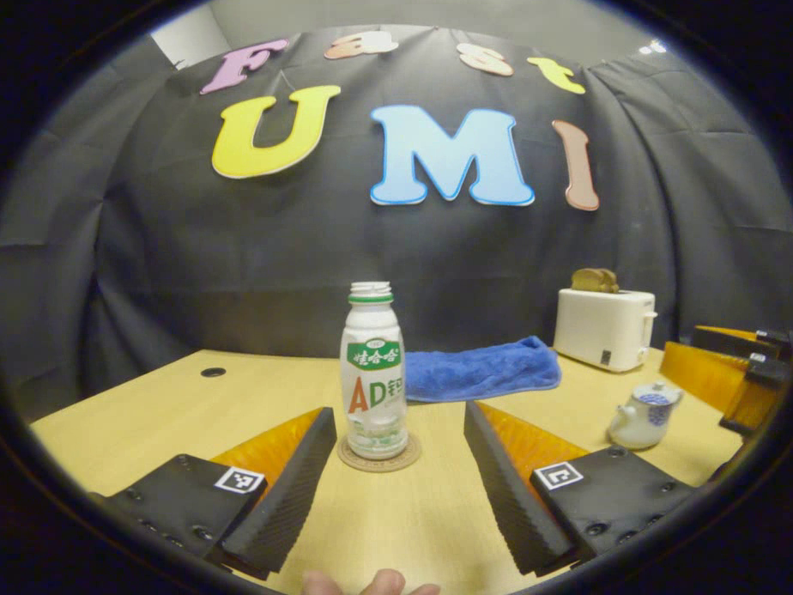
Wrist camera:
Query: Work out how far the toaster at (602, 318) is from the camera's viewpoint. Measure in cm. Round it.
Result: 44 centimeters
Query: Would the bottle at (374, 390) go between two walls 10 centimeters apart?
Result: yes
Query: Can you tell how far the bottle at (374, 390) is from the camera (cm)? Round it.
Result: 24 centimeters
